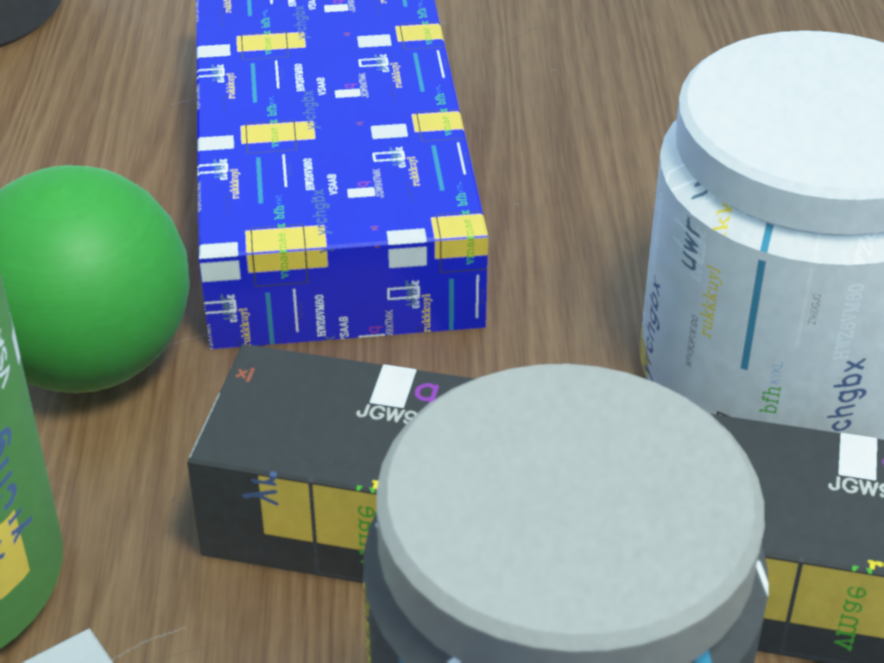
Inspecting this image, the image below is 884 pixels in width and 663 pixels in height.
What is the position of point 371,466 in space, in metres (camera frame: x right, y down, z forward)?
(-0.018, 0.034, 0.415)

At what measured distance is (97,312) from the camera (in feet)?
1.474

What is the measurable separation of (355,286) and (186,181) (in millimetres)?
107

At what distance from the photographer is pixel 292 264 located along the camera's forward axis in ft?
1.594

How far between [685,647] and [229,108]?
0.313m

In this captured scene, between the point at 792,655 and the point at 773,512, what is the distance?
40 mm

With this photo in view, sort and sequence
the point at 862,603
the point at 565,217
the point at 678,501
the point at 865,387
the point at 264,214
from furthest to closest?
the point at 565,217
the point at 264,214
the point at 865,387
the point at 862,603
the point at 678,501

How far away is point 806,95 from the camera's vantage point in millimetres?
436

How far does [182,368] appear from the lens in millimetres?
499

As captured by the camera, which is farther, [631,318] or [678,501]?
[631,318]

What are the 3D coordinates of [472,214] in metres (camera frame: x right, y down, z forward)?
(0.009, -0.036, 0.495)

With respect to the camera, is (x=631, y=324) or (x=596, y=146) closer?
(x=631, y=324)

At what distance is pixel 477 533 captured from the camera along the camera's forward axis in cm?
28.4

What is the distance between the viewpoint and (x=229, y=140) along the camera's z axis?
52.4 cm

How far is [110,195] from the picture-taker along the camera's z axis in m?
0.459

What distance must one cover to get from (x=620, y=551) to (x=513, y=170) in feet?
1.016

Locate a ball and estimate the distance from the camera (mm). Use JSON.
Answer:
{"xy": [89, 276], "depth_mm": 447}

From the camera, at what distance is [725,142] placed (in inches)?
16.53
